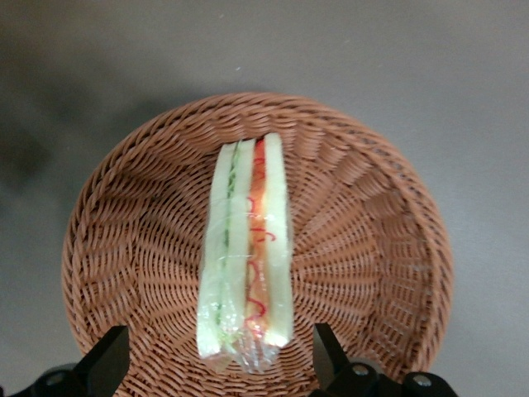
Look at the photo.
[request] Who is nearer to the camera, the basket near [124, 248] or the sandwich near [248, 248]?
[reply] the sandwich
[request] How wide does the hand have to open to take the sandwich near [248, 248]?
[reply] approximately 5.4 cm
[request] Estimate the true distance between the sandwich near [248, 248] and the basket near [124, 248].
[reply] approximately 11.9 cm
